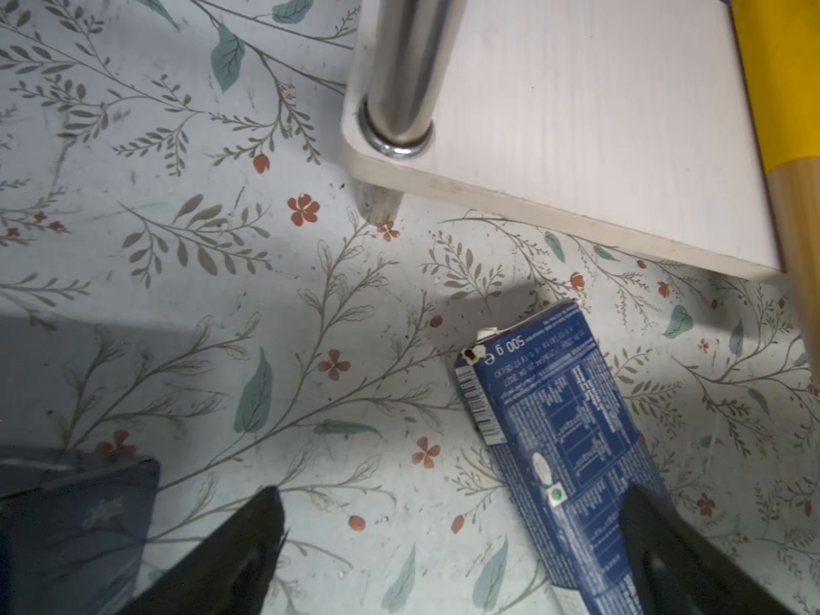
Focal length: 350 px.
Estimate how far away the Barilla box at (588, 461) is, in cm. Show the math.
True size ≈ 7.3 cm
Edge pixels: (512, 497), (639, 438)
Apparent size = √((639 - 512)² + (497 - 438)²) = 140 px
Depth = focal length × true size / apparent size = 350 × 7.3 / 140 = 18.2 cm
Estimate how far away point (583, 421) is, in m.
0.171
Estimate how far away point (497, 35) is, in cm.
16.9
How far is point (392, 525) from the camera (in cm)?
16.3
